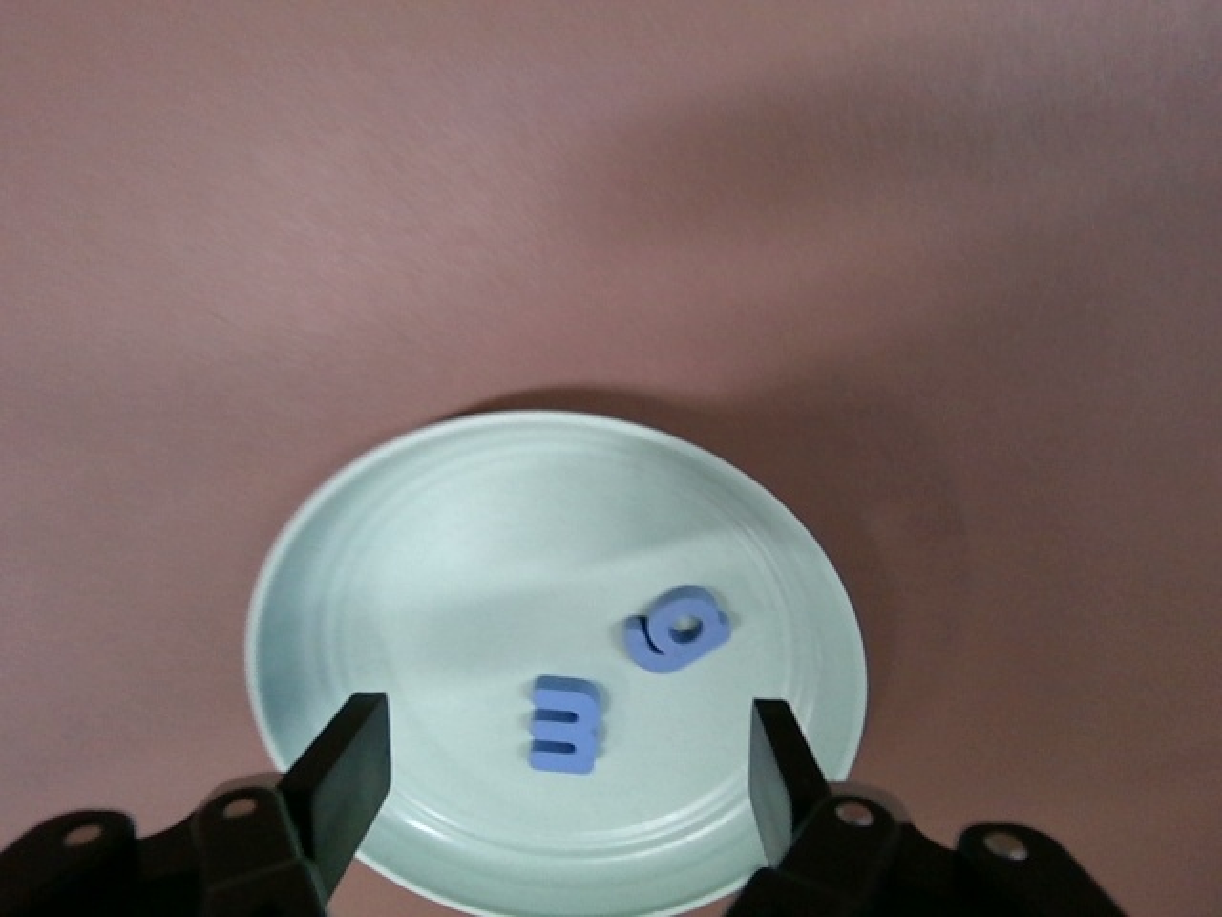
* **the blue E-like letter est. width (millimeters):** 24
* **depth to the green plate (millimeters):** 249
